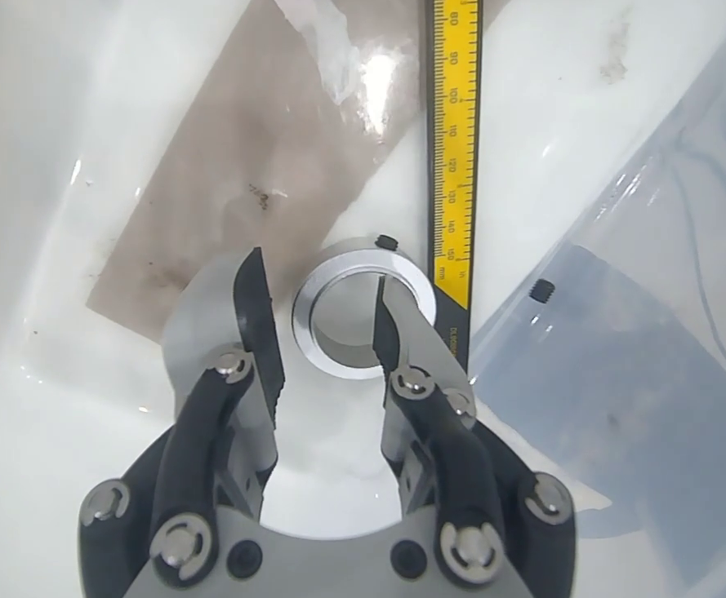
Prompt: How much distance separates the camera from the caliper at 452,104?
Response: That's 0.117 m.

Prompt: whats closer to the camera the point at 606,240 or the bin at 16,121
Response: That would be the bin at 16,121.

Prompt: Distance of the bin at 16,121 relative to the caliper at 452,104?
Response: ~0.135 m

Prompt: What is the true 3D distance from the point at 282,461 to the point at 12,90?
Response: Somewhere around 0.169 m.

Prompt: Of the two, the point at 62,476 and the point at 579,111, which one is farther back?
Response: The point at 62,476 lies farther out.

